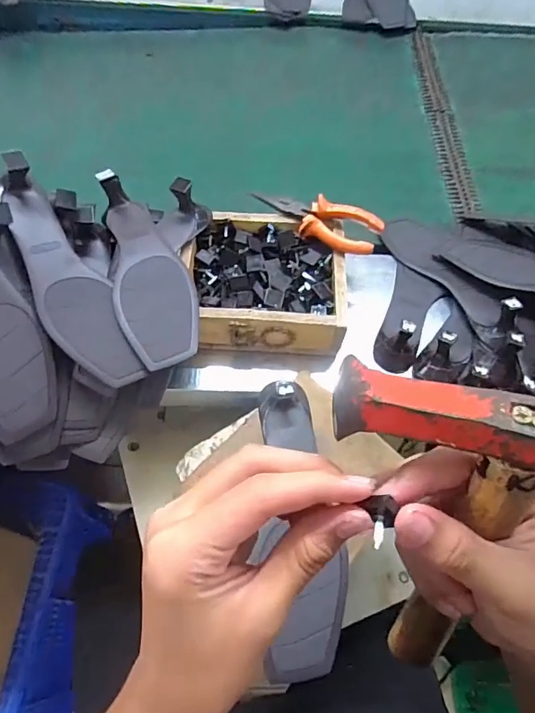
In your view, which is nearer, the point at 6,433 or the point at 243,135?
the point at 6,433

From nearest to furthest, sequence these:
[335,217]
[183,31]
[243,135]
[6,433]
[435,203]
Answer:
[6,433], [335,217], [435,203], [243,135], [183,31]

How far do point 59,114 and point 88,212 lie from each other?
0.473 meters

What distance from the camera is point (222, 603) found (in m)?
0.183

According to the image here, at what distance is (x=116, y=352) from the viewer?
0.433 meters

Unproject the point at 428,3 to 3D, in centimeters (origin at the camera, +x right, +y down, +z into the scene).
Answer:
(33.4, -73.5, 96.6)

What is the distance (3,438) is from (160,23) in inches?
33.65

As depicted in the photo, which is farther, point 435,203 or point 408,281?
point 435,203

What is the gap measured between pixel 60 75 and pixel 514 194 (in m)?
0.814

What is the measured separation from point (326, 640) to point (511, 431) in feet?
0.889

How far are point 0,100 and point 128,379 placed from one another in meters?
0.710

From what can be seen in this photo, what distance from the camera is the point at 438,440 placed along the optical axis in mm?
183

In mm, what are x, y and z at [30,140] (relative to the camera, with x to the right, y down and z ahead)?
(-402, -366, 784)

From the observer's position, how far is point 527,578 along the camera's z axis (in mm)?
196

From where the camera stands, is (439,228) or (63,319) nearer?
(63,319)

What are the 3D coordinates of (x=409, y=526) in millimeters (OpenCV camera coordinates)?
(57, 68, 187)

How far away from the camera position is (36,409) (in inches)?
16.94

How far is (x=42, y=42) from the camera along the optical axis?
88.5cm

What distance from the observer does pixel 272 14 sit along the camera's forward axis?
2.841 ft

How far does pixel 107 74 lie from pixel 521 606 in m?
0.989

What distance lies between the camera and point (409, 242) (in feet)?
2.003

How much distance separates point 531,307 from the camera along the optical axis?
0.523m

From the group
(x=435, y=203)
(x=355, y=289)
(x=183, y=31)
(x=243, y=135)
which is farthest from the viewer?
(x=183, y=31)
